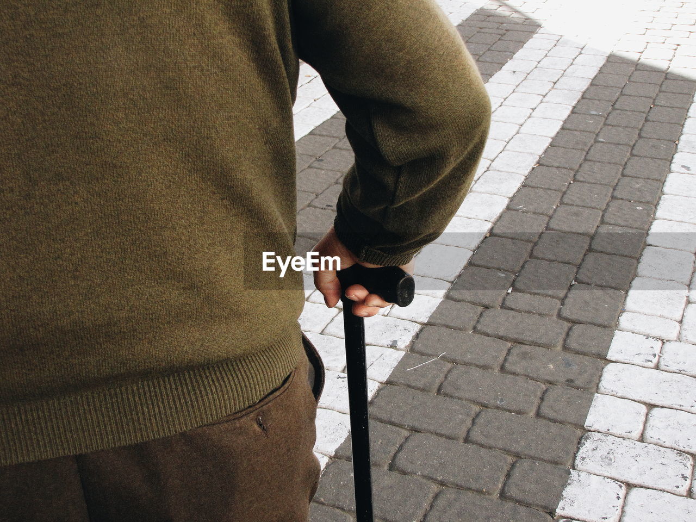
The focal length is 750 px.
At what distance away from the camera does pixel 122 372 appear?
1.25 meters

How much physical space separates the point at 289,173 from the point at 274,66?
23 cm

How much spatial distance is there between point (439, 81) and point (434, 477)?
6.42ft

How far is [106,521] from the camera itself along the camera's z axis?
53.6 inches

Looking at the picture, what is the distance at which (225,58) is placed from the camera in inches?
47.0

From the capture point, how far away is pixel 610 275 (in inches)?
162

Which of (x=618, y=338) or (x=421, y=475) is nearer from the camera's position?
(x=421, y=475)

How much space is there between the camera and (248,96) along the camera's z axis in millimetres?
1241

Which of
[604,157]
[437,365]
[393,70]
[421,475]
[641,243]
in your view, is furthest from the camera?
[604,157]

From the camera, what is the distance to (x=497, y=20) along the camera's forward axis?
861cm

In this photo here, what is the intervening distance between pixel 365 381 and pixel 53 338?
84 centimetres

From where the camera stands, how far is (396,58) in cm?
128

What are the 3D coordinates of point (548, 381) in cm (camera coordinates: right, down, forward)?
(90, 54, 337)

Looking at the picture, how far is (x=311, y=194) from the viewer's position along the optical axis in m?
5.13

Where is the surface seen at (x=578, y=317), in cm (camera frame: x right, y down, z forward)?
(117, 29, 379)

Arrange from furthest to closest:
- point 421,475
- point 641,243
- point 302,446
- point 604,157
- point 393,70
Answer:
point 604,157, point 641,243, point 421,475, point 302,446, point 393,70

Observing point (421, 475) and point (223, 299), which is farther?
point (421, 475)

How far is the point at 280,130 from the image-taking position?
1.34 m

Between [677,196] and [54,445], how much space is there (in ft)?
15.1

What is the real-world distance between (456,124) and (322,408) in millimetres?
2161

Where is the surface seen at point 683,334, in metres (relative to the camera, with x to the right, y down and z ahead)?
(1.63, 0.36, 3.64)

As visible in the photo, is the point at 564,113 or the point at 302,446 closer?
the point at 302,446

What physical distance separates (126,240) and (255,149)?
0.27 m
